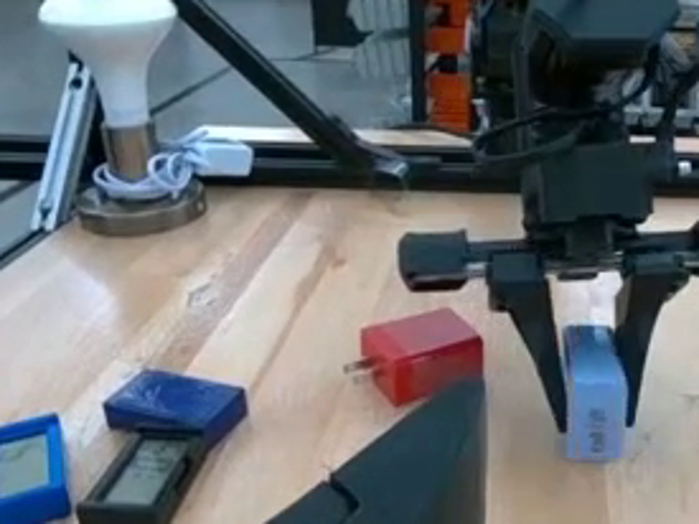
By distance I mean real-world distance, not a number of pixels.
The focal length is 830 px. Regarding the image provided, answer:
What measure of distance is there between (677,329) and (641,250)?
5.01 inches

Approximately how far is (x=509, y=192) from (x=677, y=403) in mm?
335

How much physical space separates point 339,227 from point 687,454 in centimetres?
36.1

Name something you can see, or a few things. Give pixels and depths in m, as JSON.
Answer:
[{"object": "pale blue block", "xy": [593, 390], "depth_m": 0.371}]

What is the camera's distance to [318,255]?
0.625 meters

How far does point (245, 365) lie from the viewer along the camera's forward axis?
494mm

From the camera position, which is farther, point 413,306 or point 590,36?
point 413,306

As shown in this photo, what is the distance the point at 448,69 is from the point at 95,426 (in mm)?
2355

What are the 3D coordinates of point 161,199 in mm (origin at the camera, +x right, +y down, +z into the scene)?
(-143, -49, 691)

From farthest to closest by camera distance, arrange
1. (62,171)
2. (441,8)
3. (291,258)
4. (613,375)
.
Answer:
(441,8), (62,171), (291,258), (613,375)

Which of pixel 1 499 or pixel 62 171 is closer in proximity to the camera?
pixel 1 499

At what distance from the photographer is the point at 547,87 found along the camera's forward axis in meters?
0.365

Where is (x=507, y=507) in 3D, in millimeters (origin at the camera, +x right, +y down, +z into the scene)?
(71, 110, 361)

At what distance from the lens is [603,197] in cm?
35.6

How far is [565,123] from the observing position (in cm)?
37.3

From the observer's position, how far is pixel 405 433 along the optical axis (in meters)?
0.086

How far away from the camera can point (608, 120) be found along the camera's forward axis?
0.365 m

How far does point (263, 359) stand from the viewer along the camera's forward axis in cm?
49.9
